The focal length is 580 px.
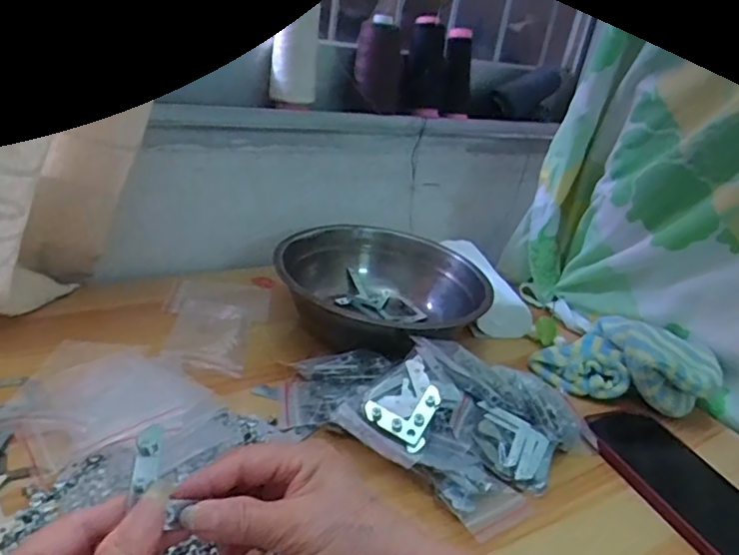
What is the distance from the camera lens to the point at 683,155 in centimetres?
56.6

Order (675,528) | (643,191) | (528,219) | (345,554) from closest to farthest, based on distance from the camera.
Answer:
(345,554) → (675,528) → (643,191) → (528,219)

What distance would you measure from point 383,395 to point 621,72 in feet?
1.392

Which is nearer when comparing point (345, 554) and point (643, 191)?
point (345, 554)

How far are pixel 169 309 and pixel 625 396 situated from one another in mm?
446

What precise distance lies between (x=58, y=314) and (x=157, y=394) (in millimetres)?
187

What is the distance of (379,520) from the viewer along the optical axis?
0.919 ft

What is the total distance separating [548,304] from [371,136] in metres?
0.300

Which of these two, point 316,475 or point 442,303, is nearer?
point 316,475

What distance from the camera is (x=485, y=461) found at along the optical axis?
42.8 cm

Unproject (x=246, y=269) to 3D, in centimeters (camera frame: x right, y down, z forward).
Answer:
(-14.3, -1.0, 67.6)

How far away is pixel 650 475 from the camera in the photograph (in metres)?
0.513

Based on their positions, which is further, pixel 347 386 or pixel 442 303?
pixel 442 303

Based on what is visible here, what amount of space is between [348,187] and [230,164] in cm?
16.4

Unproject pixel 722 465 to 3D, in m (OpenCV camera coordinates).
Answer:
(0.301, 0.160, 0.498)

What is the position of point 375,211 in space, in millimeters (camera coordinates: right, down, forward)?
(9, -88, 772)

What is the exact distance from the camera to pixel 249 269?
677 millimetres

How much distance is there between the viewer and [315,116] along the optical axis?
68.3cm

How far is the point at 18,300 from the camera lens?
1.642 feet

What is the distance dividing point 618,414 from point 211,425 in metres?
0.357

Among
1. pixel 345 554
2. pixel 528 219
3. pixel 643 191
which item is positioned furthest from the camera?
pixel 528 219

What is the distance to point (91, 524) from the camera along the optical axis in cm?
24.8

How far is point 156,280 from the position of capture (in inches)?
24.56
